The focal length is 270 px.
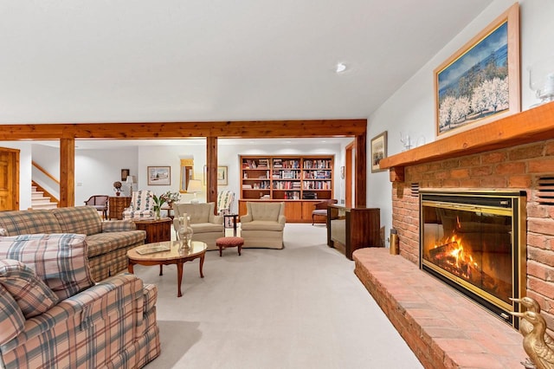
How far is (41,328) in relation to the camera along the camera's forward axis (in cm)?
111

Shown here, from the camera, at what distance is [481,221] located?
1.94 meters

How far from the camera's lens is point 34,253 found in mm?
1307

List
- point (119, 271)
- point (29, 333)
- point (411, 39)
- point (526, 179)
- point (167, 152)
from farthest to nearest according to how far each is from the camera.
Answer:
point (167, 152), point (119, 271), point (411, 39), point (526, 179), point (29, 333)

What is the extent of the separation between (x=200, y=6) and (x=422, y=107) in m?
2.36

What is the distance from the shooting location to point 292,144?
317 inches

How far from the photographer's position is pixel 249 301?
2.63 meters

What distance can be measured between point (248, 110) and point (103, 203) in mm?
6468

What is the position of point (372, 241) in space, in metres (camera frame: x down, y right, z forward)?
(0.85, 1.43, 4.05)

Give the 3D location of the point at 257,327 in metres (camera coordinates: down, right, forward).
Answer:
(1.12, -0.15, 2.12)

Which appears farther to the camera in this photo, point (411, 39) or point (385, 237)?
point (385, 237)

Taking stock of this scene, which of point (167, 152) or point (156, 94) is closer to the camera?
point (156, 94)

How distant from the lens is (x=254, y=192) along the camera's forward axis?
8602mm

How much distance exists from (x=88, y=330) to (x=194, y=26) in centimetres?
211

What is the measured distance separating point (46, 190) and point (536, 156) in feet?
37.8

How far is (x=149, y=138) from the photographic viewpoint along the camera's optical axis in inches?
217

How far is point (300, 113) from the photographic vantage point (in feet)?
15.3

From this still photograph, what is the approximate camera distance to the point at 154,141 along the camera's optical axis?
7.56 m

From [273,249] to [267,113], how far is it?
239cm

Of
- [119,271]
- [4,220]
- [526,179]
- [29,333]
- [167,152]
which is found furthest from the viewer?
[167,152]

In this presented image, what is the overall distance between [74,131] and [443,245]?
6492 mm

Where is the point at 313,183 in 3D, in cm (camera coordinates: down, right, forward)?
(-4, 113, 837)
